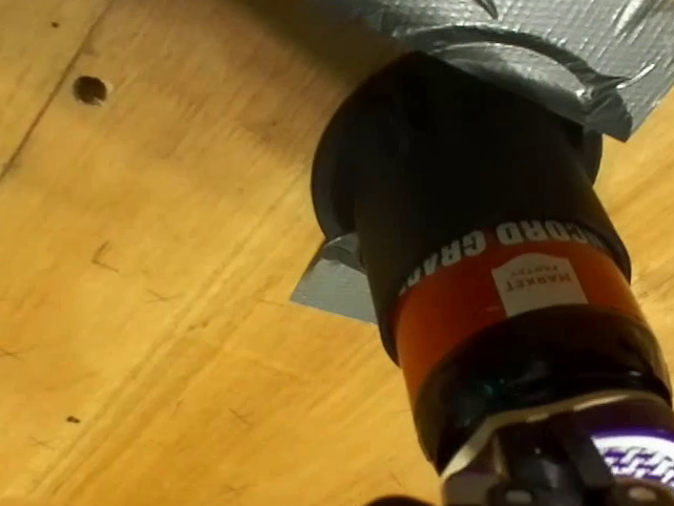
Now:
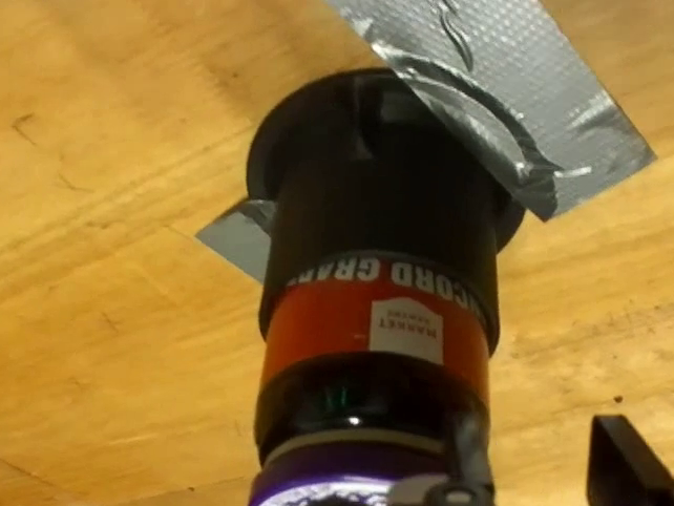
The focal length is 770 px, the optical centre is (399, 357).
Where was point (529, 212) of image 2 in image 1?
[606, 137]
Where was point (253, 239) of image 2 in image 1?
[345, 280]
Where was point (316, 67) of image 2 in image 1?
[349, 79]
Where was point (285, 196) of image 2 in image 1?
[362, 221]
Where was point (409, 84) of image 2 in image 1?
[441, 57]
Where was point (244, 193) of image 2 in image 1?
[321, 238]
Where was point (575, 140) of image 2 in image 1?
[627, 42]
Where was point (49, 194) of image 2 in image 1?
[146, 313]
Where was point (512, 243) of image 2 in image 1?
[601, 174]
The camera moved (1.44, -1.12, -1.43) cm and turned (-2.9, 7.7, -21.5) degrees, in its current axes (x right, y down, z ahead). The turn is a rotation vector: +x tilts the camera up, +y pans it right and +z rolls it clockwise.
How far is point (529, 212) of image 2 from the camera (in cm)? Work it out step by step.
Match in image 1: (606, 137)
Lens distortion: small
With the camera's turn undone = (606, 137) rotated by (2.9, -7.7, 21.5) degrees = (574, 174)
Disparity in x = 574 - 529 = 45 px
Pixels from centre = 574 - 399 = 175 px
Depth = (focal length * move right - pixels from centre * move ahead) / disparity = (770 * 1.44 - 175 * (-1.43)) / 45 = (1108.8 - (-250.25)) / 45 = 1359.05 / 45 = 30.2 cm
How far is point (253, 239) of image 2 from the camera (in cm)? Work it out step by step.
Match in image 1: (345, 280)
Lens distortion: small
With the camera's turn undone = (345, 280) rotated by (2.9, -7.7, 21.5) degrees = (281, 205)
Disparity in y = 205 - 239 = -34 px
Pixels from centre = 205 - 357 = -152 px
Depth = (focal length * move down - pixels from centre * move ahead) / disparity = (770 * (-1.12) - (-152) * (-1.43)) / (-34) = (-862.4 - 217.36) / (-34) = -1079.76 / (-34) = 31.8 cm
